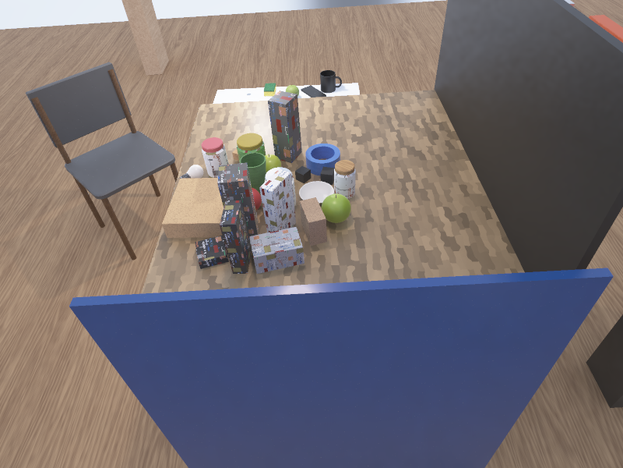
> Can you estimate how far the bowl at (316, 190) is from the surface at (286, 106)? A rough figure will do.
0.3 m.
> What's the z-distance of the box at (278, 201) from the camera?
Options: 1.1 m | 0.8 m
1.1 m
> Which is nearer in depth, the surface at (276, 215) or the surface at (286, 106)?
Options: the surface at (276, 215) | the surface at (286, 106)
the surface at (276, 215)
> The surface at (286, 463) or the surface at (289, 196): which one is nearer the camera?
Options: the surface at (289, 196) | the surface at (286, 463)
the surface at (289, 196)
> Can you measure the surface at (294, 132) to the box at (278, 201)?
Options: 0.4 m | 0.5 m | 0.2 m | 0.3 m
0.4 m
